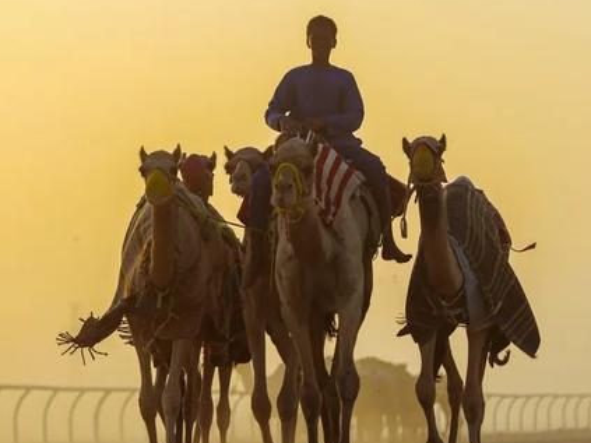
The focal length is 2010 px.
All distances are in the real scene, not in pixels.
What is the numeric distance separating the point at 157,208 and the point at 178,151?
579mm

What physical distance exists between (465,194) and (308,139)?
5.31 feet

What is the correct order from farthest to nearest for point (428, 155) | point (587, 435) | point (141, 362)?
point (587, 435)
point (141, 362)
point (428, 155)

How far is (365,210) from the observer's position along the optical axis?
17162 millimetres

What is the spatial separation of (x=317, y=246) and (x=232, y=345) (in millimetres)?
4463

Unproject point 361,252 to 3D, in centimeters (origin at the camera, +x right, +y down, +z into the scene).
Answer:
(54, 25, 1661)

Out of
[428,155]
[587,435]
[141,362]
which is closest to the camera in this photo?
[428,155]

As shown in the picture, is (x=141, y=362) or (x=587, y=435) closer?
(x=141, y=362)

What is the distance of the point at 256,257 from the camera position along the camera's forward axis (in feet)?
57.7

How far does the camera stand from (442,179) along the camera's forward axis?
1550 cm

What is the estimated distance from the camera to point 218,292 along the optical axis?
18.3m

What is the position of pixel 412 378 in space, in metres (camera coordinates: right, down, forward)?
(2.72, 3.63, 46.65)

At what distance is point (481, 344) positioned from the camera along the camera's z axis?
53.8 ft

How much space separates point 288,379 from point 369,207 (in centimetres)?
177

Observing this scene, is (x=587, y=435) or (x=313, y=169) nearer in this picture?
(x=313, y=169)

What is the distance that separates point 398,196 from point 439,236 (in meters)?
2.25

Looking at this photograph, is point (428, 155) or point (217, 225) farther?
point (217, 225)

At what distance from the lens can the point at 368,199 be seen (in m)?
17.2

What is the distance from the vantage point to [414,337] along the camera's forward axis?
1680 centimetres

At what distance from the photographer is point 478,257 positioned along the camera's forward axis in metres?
16.7

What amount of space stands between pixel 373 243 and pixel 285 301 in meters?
1.33

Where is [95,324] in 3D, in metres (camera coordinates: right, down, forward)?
(-1.76, 0.91, 17.75)

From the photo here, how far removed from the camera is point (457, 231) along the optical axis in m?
16.9
